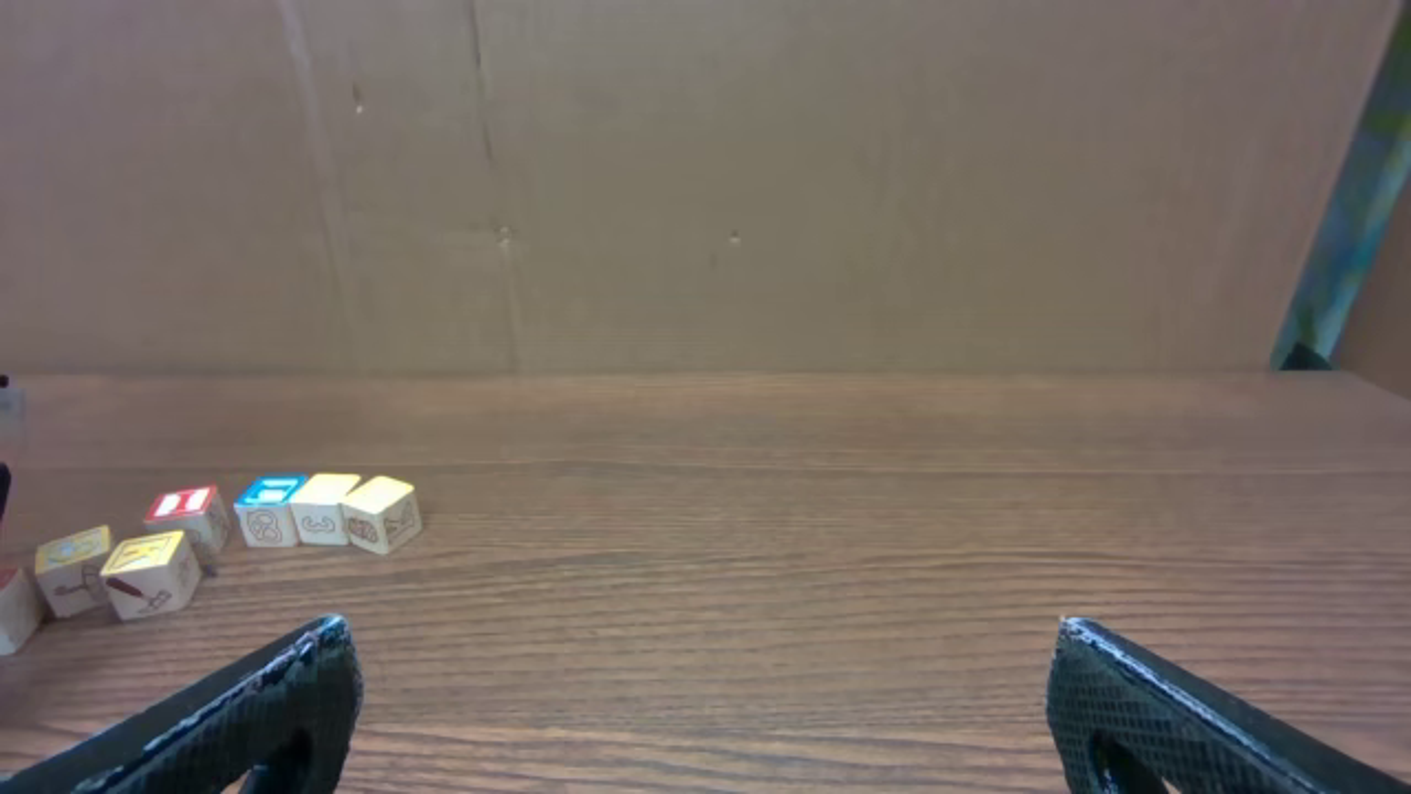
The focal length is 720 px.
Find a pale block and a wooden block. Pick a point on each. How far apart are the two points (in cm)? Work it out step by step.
Pale block: pixel (380, 510), depth ≈ 39.6 cm
Wooden block: pixel (148, 574), depth ≈ 35.6 cm
Offset in the image plane ≈ 10.3 cm
Depth offset = 39.6 − 35.6 = 4.0 cm
Total distance = √(offset in the image plane² + depth offset²) = √(10.3² + 4.0²) = 11.0 cm
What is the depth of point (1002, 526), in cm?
42.2
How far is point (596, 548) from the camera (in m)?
0.409
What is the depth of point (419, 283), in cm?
60.5
